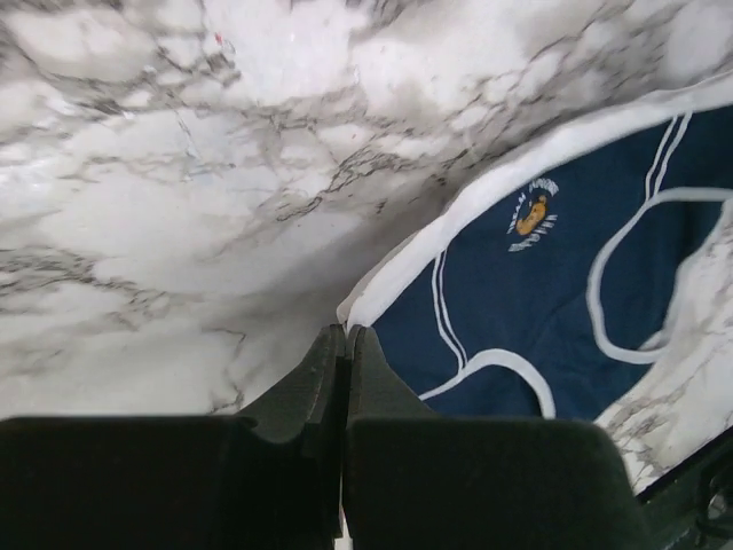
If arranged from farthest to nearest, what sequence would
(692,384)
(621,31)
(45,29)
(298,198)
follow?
(692,384), (621,31), (298,198), (45,29)

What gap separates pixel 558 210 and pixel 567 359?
3.87 inches

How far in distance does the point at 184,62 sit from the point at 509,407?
0.241m

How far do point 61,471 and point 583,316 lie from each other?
293 millimetres

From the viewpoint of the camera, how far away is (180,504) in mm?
30

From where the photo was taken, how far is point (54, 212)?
6.00 inches

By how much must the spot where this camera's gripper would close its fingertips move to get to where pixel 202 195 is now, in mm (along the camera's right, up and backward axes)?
(-58, 52, -23)

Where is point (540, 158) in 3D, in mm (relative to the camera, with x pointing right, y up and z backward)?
(75, 54, -197)

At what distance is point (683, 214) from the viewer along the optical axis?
0.978 feet

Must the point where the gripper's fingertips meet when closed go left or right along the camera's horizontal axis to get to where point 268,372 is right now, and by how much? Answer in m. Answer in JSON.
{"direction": "left", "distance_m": 0.039}

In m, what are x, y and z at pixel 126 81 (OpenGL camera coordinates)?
(-0.084, 0.069, -0.154)

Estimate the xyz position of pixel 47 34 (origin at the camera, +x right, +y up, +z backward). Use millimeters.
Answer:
(-103, 78, -142)

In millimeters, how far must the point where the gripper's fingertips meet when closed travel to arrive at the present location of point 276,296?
57

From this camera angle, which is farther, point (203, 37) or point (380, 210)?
point (380, 210)

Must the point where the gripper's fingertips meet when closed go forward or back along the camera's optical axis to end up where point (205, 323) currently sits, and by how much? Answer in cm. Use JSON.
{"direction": "forward", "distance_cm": 3.4}

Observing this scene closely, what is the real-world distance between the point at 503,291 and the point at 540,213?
0.045 meters

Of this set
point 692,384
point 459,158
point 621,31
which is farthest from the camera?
point 692,384

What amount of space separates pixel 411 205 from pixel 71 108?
0.138 meters

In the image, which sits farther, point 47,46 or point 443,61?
point 443,61

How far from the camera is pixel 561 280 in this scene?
0.263 metres

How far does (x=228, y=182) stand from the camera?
0.575 ft

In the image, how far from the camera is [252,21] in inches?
6.58

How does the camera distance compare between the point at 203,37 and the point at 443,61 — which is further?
the point at 443,61

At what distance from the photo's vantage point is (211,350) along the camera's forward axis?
0.186 meters

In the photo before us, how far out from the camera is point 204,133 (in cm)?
16.8

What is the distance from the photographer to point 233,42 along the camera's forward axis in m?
0.166

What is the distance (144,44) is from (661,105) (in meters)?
0.233
